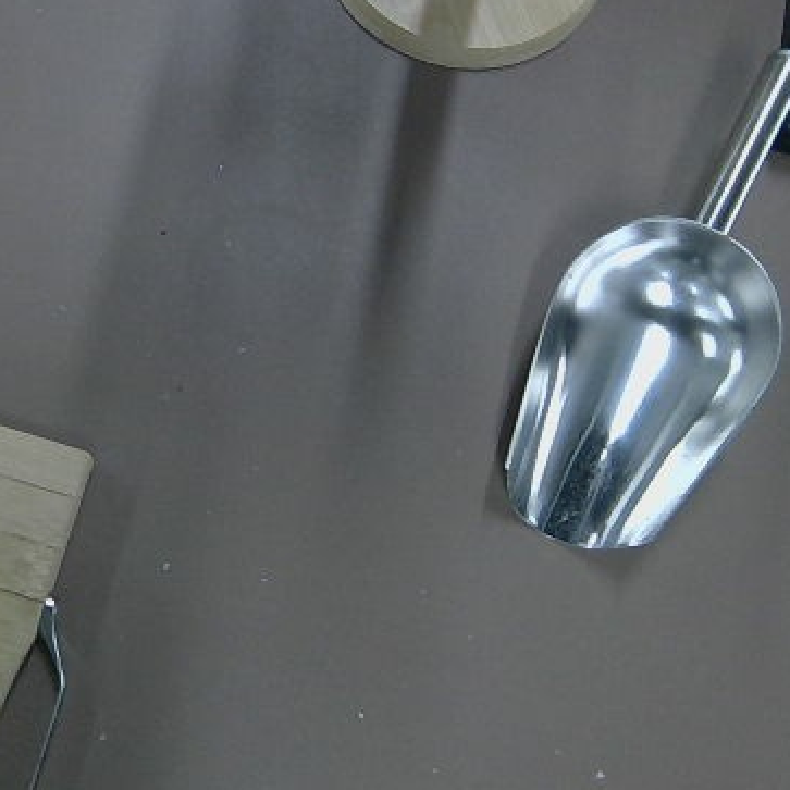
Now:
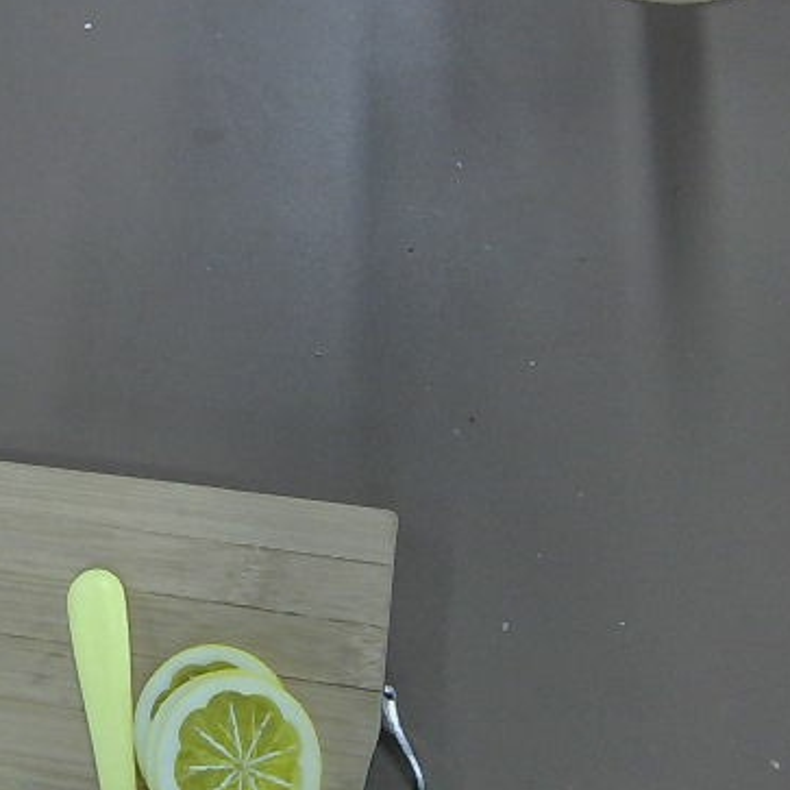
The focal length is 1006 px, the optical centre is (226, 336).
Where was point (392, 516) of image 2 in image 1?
[88, 458]
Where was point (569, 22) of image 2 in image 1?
[344, 63]
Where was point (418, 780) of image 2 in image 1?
[61, 681]
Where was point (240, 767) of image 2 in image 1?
out of view
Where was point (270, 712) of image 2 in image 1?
out of view
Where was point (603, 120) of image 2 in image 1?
[352, 154]
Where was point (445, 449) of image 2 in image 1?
[151, 409]
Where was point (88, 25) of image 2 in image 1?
out of view
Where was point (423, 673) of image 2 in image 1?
[86, 594]
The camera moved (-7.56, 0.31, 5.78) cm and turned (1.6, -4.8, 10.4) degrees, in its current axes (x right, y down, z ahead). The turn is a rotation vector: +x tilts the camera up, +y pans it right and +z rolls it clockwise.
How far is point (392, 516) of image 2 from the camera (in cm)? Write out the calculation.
In image 1: (88, 458)
Lens distortion: small
Without the rotation = (88, 458) rotated by (-1.6, 4.8, -10.4) degrees = (199, 501)
Disparity in x = 199 - 392 = -193 px
Pixels from centre = 199 - 226 = -27 px
Depth = (focal length * move right - pixels from centre * move ahead) / disparity = (1006 * (-7.56) - (-27) * 5.78) / (-193) = (-7605.36 - (-156.06)) / (-193) = -7449.3 / (-193) = 38.6 cm
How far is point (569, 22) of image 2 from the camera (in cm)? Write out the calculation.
In image 1: (344, 63)
Lens distortion: small
Without the rotation = (344, 63) rotated by (-1.6, 4.8, -10.4) degrees = (380, 65)
Disparity in x = 380 - 569 = -189 px
Pixels from centre = 380 - 226 = 154 px
Depth = (focal length * move right - pixels from centre * move ahead) / disparity = (1006 * (-7.56) - 154 * 5.78) / (-189) = (-7605.36 - 890.12) / (-189) = -8495.48 / (-189) = 44.9 cm
